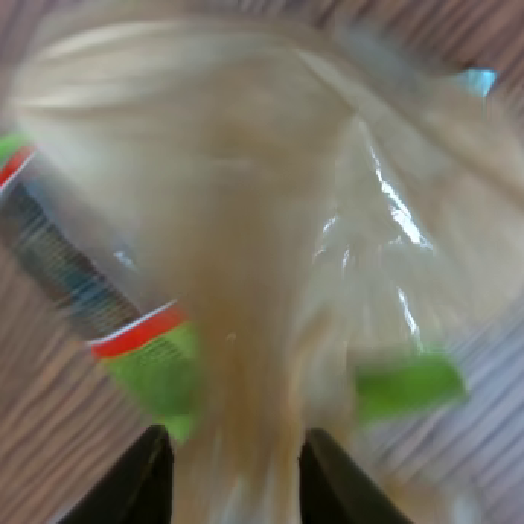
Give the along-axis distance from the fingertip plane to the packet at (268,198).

The fingertips would draw level with the packet at (268,198) after a forward move of 0.13 m.

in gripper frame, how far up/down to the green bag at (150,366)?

For the arm to point straight at the green bag at (150,366), its up/down shift in the gripper's frame is 0.07 m down.

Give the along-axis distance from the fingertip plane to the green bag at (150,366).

The fingertips would draw level with the green bag at (150,366) after a forward move of 0.12 m.

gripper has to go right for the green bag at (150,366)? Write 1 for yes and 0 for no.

0

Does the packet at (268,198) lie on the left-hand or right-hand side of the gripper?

To reach the packet at (268,198), the hand has to go right.

